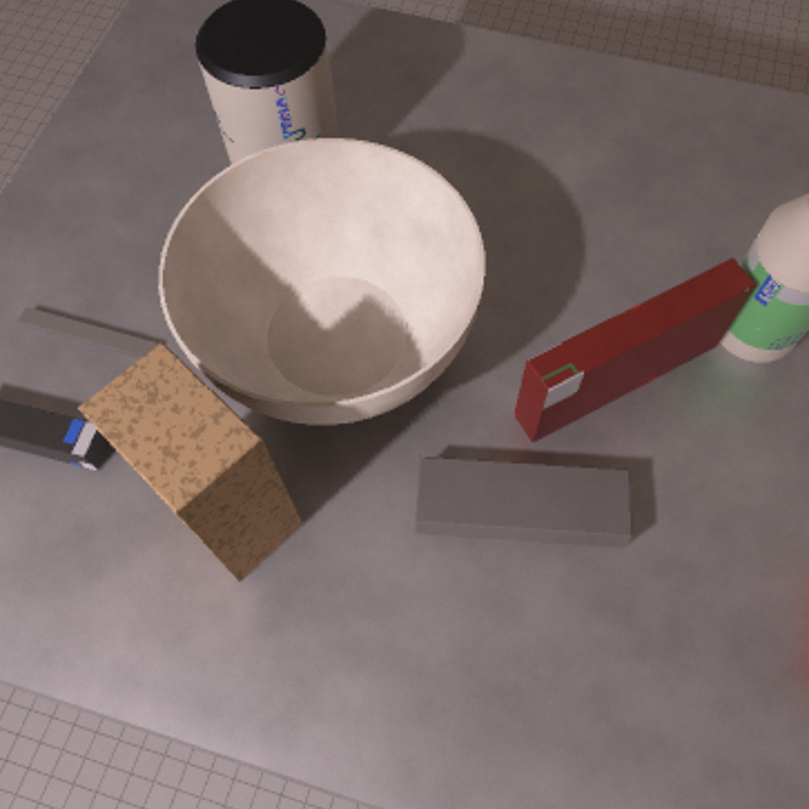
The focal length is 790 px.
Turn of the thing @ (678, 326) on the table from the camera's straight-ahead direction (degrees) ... 65
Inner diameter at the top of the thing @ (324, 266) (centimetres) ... 16.7
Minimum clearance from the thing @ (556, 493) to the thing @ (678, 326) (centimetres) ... 2.1
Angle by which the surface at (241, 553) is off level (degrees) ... 90
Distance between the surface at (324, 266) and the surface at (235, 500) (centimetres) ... 20.0
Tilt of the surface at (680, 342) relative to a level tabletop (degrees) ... 90
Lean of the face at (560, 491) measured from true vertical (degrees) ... 90
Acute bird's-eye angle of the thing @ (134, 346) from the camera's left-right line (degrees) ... 18
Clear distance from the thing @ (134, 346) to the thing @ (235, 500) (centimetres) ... 7.5
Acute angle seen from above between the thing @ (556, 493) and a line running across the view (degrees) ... 5
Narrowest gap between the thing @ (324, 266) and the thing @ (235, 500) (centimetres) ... 1.0
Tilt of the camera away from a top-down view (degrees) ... 26
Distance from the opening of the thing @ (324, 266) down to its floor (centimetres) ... 7.3
